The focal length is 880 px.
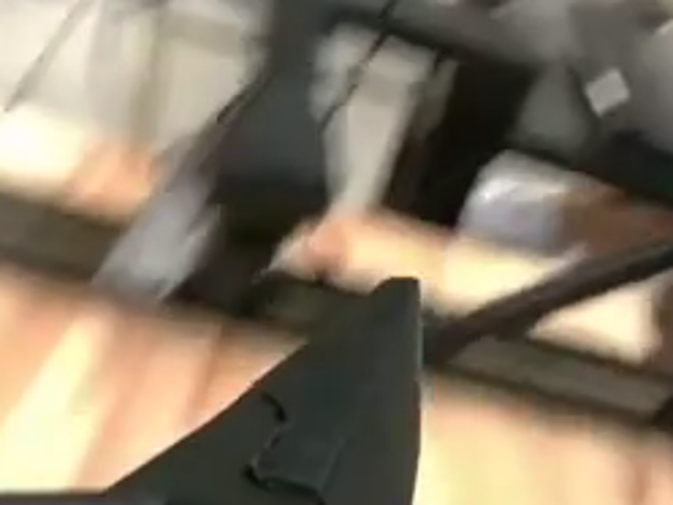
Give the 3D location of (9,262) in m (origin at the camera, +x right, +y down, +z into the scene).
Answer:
(-0.215, 0.004, 0.635)

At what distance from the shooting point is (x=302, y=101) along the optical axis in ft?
1.82

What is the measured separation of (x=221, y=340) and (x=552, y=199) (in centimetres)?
42.1

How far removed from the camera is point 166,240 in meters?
0.67

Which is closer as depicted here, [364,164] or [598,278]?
[598,278]

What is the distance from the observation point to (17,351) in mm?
579

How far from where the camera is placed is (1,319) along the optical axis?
0.59 m

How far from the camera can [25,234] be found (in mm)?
651

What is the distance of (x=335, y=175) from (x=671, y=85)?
601mm

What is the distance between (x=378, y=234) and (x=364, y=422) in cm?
69.0

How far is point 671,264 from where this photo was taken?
0.57m

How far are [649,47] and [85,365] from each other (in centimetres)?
82.5

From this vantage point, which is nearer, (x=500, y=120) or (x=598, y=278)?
(x=598, y=278)

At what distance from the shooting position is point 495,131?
0.89 metres

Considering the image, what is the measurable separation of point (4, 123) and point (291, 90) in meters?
0.31

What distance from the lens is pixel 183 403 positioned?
22.77 inches

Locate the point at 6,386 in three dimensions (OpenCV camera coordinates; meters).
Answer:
(-0.188, 0.076, 0.558)

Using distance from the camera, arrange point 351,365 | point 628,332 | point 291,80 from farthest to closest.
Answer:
point 628,332
point 291,80
point 351,365

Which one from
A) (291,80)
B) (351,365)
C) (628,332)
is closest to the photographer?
(351,365)

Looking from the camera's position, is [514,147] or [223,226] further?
[514,147]

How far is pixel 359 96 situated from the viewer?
900 millimetres

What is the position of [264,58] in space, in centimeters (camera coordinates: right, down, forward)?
(-4.3, -12.1, 55.0)

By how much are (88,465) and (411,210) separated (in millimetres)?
468
